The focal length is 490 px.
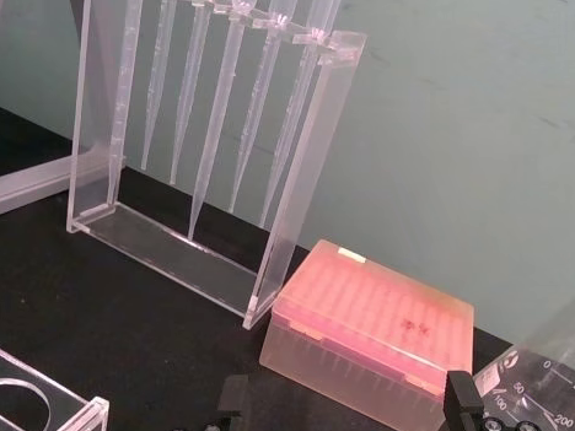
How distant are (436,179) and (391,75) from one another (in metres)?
0.152

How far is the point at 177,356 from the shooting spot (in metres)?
0.281

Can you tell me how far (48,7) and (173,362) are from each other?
726 mm

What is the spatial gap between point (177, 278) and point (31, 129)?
253mm

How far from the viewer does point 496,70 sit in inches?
22.76

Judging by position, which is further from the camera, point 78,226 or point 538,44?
point 538,44

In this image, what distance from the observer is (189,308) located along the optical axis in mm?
318

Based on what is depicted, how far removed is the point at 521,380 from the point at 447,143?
16.66 inches

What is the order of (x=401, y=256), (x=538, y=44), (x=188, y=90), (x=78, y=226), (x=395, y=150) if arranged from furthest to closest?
(x=401, y=256) > (x=395, y=150) > (x=538, y=44) > (x=78, y=226) > (x=188, y=90)

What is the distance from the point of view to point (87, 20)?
11.27 inches

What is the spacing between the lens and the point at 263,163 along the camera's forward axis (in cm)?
74.3

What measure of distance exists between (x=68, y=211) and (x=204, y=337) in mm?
139

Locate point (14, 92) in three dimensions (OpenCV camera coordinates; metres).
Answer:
(-0.484, -0.218, 0.886)

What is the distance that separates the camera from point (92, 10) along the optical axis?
285mm

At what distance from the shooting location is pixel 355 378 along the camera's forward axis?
26.9cm

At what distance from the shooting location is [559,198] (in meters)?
0.602

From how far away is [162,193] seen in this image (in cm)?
44.6

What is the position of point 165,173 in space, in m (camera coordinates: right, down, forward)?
(-0.200, -0.068, 0.808)

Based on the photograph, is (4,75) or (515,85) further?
(4,75)

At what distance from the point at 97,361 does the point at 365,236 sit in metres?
0.512

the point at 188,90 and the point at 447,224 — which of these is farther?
the point at 447,224

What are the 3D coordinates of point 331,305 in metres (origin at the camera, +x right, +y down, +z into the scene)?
(0.025, 0.052, 0.277)

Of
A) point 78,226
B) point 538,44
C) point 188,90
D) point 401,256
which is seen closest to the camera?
point 188,90
